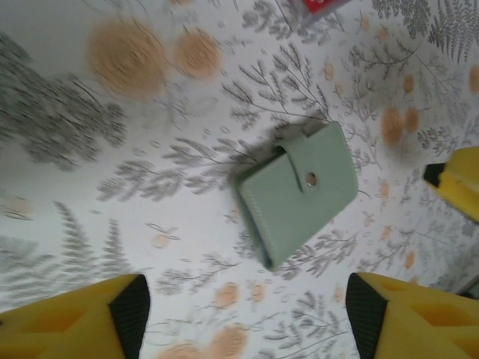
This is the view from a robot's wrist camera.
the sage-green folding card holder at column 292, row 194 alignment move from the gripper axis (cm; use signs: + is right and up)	[3.3, -2.7]
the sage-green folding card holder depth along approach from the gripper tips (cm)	11.1
